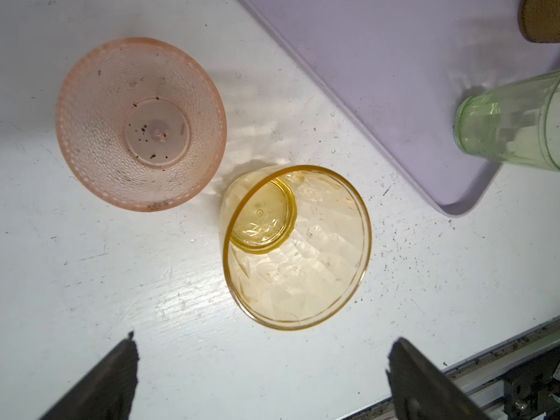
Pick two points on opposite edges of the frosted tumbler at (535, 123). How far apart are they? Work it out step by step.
True span ~ 6.6 cm
Edge pixels: (523, 80), (548, 169)
Apparent span = sqrt((548 - 523)**2 + (169 - 80)**2) = 92 px
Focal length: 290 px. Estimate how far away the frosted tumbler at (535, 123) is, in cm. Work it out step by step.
Depth = focal length * true span / apparent span = 290 * 6.6 / 92 = 20.8 cm
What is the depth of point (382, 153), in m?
0.259
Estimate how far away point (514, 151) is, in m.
0.226
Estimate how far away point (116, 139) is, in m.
0.188
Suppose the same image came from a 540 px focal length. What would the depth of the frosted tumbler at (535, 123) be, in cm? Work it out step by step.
Depth = focal length * true span / apparent span = 540 * 6.6 / 92 = 38.7 cm
